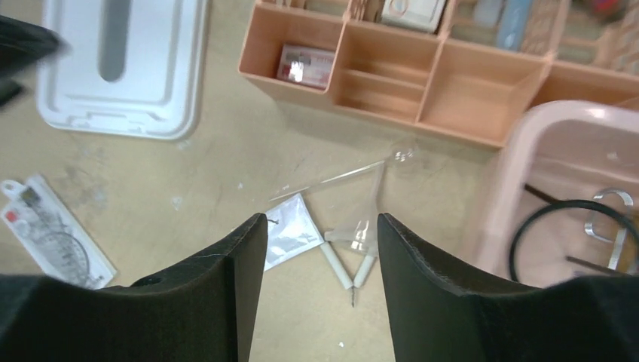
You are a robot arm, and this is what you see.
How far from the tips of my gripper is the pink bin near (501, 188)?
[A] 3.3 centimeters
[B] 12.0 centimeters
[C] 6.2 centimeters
[B] 12.0 centimeters
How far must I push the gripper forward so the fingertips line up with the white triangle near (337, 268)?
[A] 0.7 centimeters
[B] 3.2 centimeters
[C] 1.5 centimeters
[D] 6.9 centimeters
[D] 6.9 centimeters
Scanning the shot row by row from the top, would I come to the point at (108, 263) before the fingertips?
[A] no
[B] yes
[A] no
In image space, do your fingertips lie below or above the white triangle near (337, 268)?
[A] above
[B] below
[A] above
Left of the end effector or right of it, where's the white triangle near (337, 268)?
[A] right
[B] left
[A] right
